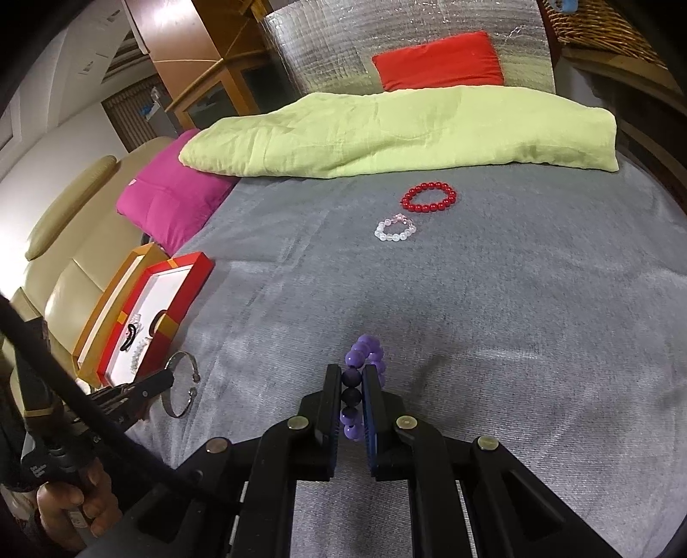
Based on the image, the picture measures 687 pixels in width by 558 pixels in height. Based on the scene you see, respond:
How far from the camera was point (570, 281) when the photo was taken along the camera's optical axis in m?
0.167

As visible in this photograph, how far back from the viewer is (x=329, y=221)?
33.8 cm

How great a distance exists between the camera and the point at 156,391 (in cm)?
18.1

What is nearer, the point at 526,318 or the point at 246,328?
the point at 526,318

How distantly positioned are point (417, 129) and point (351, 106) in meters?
0.203

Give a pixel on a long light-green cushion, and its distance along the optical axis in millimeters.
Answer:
[399,129], 346 millimeters

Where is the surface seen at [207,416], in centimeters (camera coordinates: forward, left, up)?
(21.1, 13.5, -10.9)

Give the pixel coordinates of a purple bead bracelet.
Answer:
[365, 352]

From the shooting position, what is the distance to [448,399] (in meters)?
0.154

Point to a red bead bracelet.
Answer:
(430, 198)

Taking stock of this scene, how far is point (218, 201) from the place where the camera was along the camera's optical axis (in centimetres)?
55.3

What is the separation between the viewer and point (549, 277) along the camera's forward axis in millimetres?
178

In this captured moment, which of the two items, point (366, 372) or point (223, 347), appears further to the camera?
point (223, 347)

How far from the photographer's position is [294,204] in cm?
41.1

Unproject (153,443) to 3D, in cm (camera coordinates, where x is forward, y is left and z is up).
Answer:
(21.4, 22.8, -16.5)

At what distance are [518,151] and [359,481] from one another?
428mm

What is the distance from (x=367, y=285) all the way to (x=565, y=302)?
177mm

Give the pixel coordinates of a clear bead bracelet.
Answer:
[396,228]

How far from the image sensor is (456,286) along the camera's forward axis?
207 millimetres

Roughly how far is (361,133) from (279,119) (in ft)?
0.899
